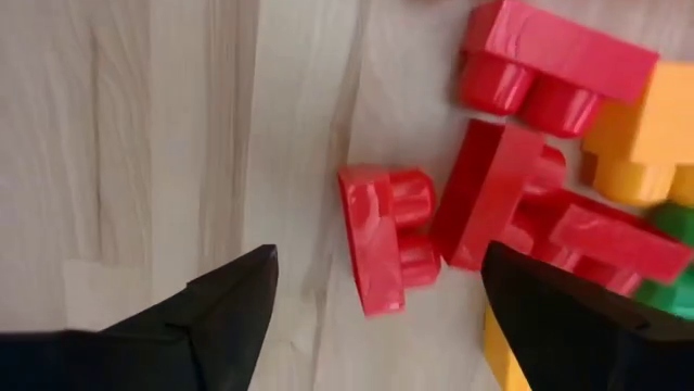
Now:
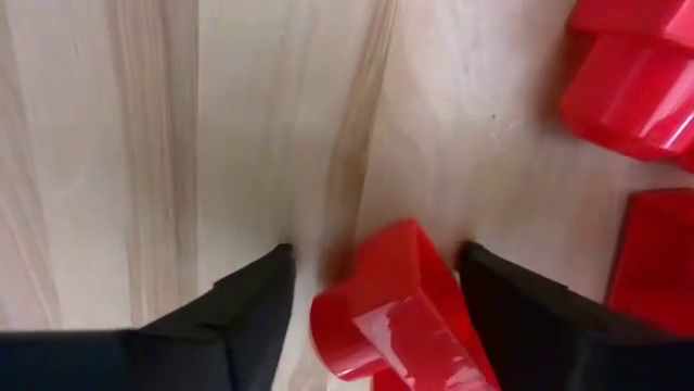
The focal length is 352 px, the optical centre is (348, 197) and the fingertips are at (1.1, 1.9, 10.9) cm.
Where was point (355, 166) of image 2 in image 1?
[344, 131]
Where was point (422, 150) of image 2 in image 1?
[382, 120]
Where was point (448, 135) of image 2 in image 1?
[398, 110]
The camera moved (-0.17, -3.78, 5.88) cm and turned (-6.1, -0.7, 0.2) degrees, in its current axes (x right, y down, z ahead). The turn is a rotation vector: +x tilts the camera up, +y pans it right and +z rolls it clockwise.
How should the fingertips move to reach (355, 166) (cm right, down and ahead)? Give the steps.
Same point in image 1: (344, 131)
Lens distortion: small
Without the rotation = (344, 131) rotated by (6.1, 0.7, -0.2) degrees = (348, 91)
Disparity in y = 91 - 166 = -75 px
Pixels from centre = 91 - 197 = -106 px
Depth = (focal length * move down - pixels from centre * move ahead) / disparity = (352 * (-3.78) - (-106) * 5.88) / (-75) = (-1330.56 - (-623.28)) / (-75) = -707.28 / (-75) = 9.4 cm
Right of the camera = (x - centre x) * depth / focal length = (355 - 348) * 9.4 / 352 = 0.2 cm
Down from the camera = (y - centre y) * depth / focal length = (166 - 197) * 9.4 / 352 = -0.8 cm
From the fingertips = (right, down, depth) - fingertips = (0.2, -0.8, 9.4) - (1.1, 1.9, 10.9) = (-0.9, -2.7, -1.5) cm
Between the fingers? no
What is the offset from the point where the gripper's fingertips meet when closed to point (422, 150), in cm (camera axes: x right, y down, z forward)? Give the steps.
Same point in image 1: (382, 120)
Lens distortion: small
Without the rotation = (382, 120) rotated by (6.1, 0.7, -0.2) degrees = (387, 79)
Disparity in y = 79 - 150 = -71 px
Pixels from centre = 79 - 197 = -118 px
Depth = (focal length * move down - pixels from centre * move ahead) / disparity = (352 * (-3.78) - (-118) * 5.88) / (-71) = (-1330.56 - (-693.84)) / (-71) = -636.72 / (-71) = 9.0 cm
Right of the camera = (x - centre x) * depth / focal length = (422 - 348) * 9.0 / 352 = 1.9 cm
Down from the camera = (y - centre y) * depth / focal length = (150 - 197) * 9.0 / 352 = -1.2 cm
From the fingertips = (right, down, depth) - fingertips = (1.9, -1.2, 9.0) - (1.1, 1.9, 10.9) = (0.8, -3.1, -1.9) cm
Between the fingers? no
